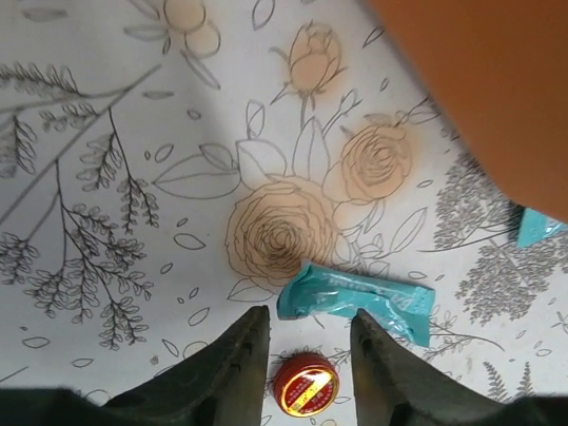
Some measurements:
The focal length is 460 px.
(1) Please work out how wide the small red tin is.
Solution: 1.0 inches
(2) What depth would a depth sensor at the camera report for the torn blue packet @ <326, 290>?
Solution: 6.4 inches
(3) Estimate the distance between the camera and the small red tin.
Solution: 6.8 inches
